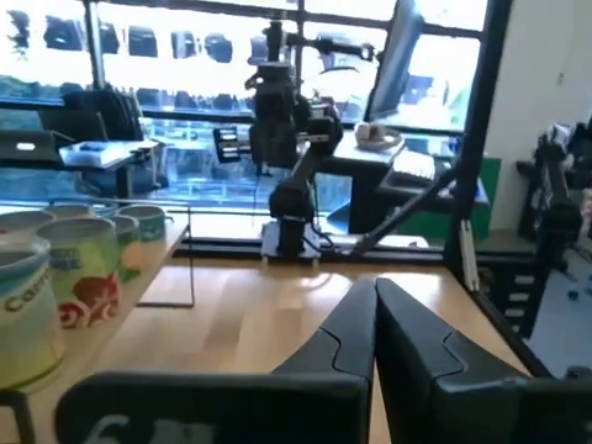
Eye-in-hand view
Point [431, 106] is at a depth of 3.176 meters.
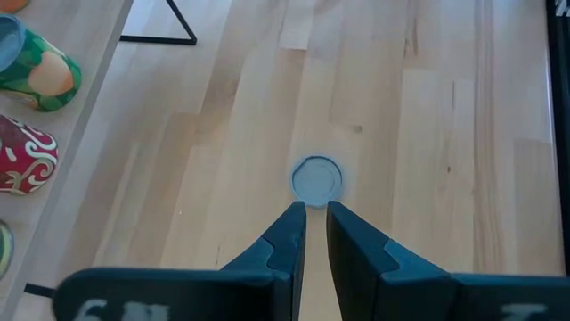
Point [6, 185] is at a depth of 0.238 meters.
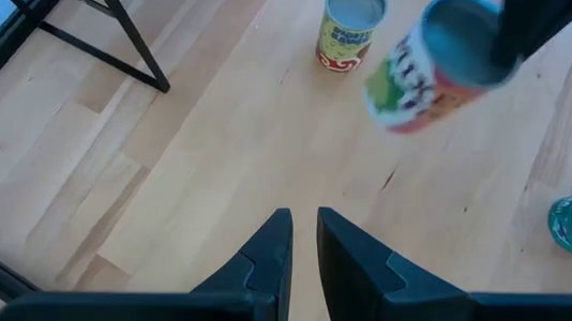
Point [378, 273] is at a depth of 0.066 meters.
